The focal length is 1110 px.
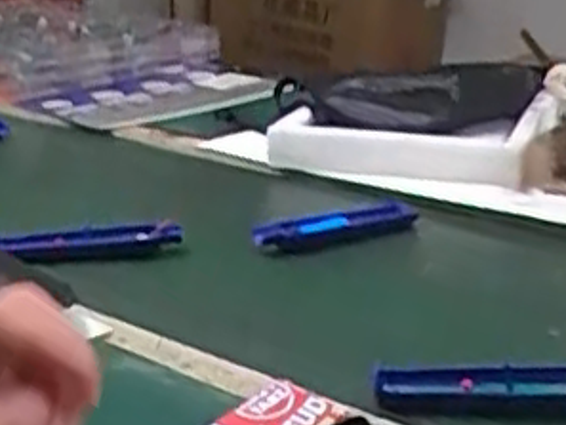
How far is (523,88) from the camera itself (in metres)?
1.566

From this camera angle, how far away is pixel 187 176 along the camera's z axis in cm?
141.6

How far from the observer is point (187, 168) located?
144.8cm

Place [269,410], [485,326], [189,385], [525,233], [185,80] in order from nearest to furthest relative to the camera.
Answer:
[269,410], [189,385], [485,326], [525,233], [185,80]

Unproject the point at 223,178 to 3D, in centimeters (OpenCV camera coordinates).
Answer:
(-7.5, -4.4, 141.2)

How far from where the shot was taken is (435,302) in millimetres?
1025

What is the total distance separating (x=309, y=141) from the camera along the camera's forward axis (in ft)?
4.390

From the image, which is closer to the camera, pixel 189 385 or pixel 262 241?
pixel 189 385

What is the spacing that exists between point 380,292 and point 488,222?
0.183 metres

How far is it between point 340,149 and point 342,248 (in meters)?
0.227

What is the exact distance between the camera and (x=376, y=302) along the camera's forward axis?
1.043 meters

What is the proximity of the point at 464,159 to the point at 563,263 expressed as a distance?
7.63 inches

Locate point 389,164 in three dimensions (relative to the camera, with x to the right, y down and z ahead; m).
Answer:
(0.122, -0.054, 1.266)

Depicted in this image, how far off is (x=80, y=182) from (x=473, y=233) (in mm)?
610

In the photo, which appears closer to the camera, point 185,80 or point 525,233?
point 525,233

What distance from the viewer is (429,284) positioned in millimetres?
1023

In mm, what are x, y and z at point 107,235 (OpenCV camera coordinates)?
(-174, 23, 1101)

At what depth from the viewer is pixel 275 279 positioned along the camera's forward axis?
114.3 centimetres

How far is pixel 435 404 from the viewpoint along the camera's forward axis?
0.733 meters

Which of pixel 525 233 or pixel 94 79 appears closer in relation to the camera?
pixel 525 233

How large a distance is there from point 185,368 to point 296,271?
1.075 ft

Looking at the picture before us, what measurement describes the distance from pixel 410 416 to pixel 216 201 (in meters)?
0.622

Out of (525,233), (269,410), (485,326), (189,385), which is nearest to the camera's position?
(269,410)
